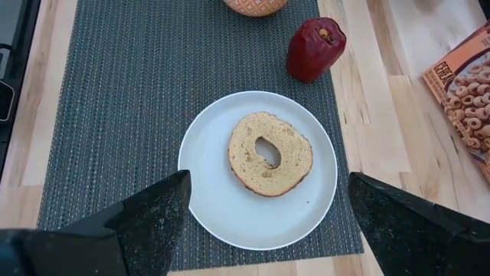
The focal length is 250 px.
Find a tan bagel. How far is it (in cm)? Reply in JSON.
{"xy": [271, 181], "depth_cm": 28.7}
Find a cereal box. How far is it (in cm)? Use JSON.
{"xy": [456, 77], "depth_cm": 34.4}
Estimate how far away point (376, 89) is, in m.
0.37
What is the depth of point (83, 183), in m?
0.28
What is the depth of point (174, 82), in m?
0.34
